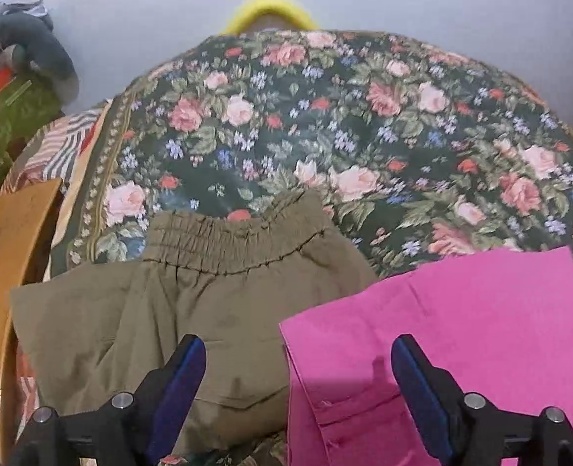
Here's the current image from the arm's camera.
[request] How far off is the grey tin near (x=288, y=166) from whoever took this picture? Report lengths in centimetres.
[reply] No grey tin in view.
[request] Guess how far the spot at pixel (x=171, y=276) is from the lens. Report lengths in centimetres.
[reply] Approx. 24.6 cm.
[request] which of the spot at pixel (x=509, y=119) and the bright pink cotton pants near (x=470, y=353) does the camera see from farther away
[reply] The spot at pixel (x=509, y=119).
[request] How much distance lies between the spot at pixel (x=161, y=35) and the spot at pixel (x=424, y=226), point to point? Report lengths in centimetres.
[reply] Approx. 123.5 cm.
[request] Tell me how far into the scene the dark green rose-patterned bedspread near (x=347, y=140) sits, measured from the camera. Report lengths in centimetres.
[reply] Approx. 35.6 cm.
